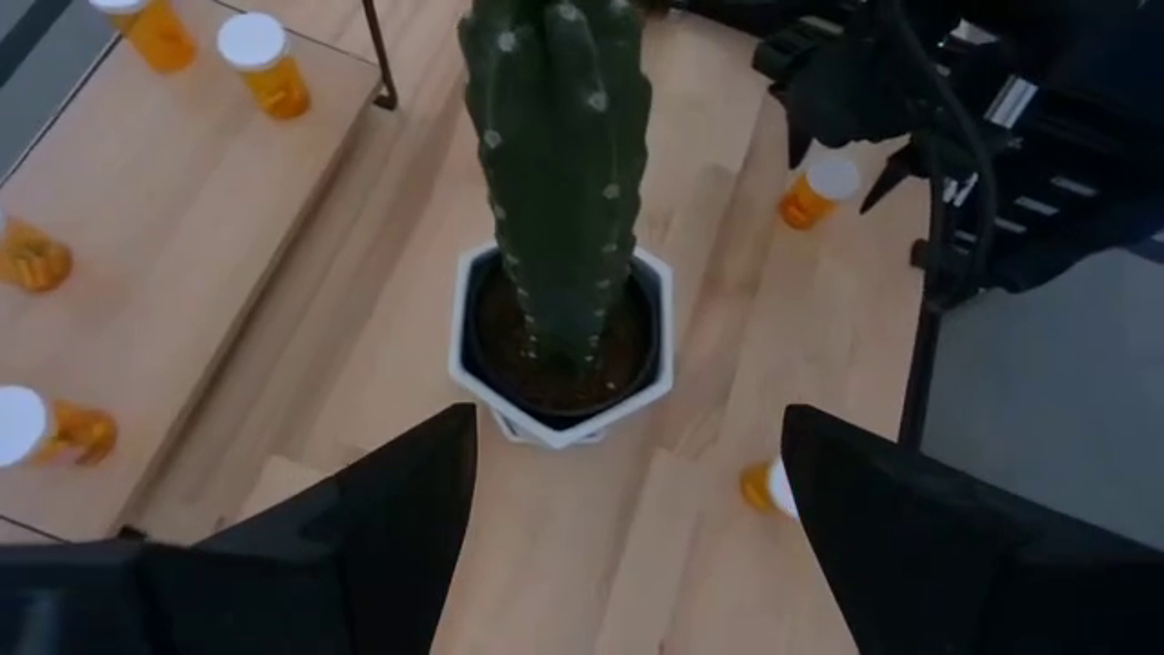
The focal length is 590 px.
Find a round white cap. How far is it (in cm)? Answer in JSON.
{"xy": [833, 175], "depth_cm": 48.9}
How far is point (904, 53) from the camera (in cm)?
35.7
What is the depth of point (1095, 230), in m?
0.667
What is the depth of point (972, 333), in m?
1.508
